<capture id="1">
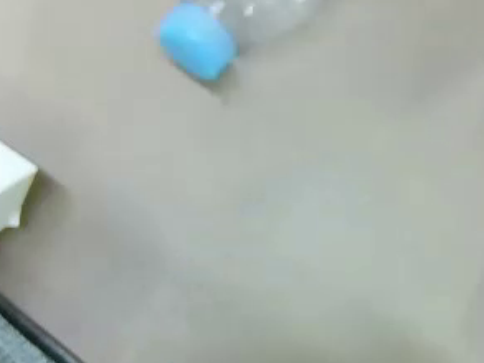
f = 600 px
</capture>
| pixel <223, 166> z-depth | 25.8 centimetres |
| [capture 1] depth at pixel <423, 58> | 26.8 centimetres |
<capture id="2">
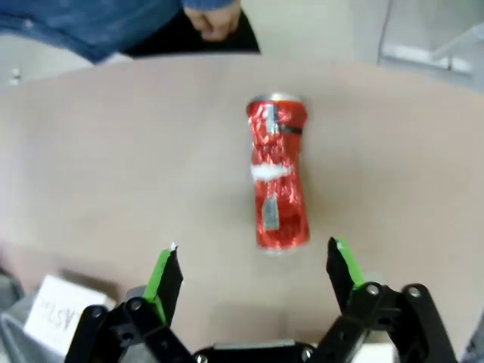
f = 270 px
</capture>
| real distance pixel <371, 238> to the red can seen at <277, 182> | 12.3 centimetres |
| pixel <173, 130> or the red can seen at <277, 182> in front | the red can seen at <277, 182> |
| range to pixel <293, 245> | 22.9 centimetres |
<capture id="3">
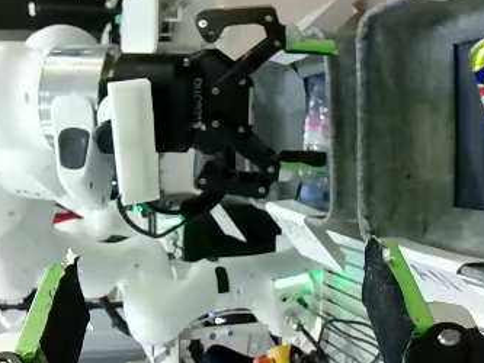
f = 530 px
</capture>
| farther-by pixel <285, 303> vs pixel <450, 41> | 59.9 centimetres |
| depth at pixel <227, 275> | 107.2 centimetres |
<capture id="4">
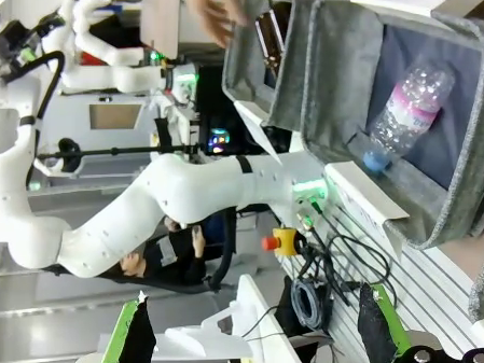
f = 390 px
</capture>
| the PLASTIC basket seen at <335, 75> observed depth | 53.4 centimetres |
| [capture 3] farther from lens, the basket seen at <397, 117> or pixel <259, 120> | pixel <259, 120> |
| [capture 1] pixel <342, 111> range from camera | 26.2 centimetres |
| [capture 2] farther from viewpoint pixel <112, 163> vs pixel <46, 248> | pixel <46, 248> |
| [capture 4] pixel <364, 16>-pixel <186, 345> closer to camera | pixel <364, 16> |
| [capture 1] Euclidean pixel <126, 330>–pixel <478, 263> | 15.5 centimetres |
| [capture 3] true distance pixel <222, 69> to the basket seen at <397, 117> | 21.3 centimetres |
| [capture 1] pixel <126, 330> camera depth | 24.4 centimetres |
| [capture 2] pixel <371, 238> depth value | 26.0 centimetres |
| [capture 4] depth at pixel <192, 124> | 184.1 centimetres |
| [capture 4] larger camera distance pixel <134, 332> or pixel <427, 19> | pixel <427, 19> |
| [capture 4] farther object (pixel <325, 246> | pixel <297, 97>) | pixel <325, 246> |
